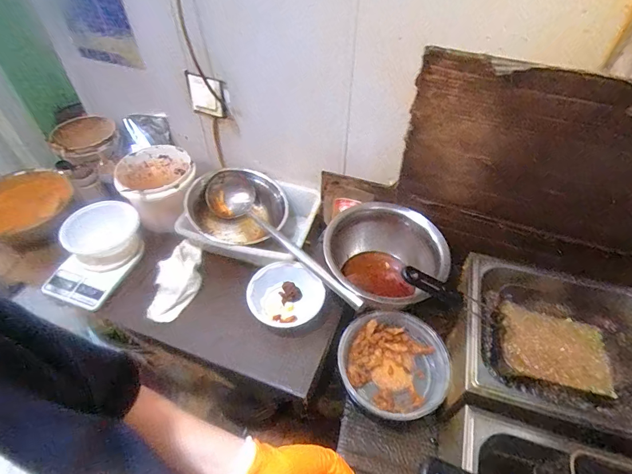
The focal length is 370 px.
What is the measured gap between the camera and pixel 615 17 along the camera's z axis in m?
0.526

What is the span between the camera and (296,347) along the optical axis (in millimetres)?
785

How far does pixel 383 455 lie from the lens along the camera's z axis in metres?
0.648

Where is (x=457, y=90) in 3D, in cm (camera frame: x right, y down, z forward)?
(21.5, -22.4, 55.9)

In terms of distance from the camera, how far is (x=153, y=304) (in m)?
0.841

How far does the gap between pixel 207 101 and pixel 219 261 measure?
39.8 cm

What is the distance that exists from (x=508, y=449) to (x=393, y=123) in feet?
2.098

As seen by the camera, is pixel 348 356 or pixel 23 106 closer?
pixel 348 356

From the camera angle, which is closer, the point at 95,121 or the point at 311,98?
the point at 311,98

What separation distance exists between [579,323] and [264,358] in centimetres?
63.0

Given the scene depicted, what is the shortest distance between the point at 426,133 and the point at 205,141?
2.132ft

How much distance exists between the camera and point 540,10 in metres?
0.553

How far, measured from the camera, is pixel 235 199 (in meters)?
0.984

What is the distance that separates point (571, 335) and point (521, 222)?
0.766ft

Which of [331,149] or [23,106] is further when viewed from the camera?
[23,106]

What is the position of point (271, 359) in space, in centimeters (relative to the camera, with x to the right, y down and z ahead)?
(-9.5, 25.7, 77.3)

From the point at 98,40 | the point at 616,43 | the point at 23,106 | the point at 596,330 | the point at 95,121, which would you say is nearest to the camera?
the point at 616,43

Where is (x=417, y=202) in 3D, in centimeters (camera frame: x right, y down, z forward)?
(22.7, -7.8, 82.3)

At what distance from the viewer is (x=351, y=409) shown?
0.694 meters

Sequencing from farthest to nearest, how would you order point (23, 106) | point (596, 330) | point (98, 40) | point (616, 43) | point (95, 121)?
point (23, 106) > point (95, 121) > point (98, 40) > point (596, 330) > point (616, 43)

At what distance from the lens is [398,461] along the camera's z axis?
639 mm

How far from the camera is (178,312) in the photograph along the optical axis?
2.747 feet

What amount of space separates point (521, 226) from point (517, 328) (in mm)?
214
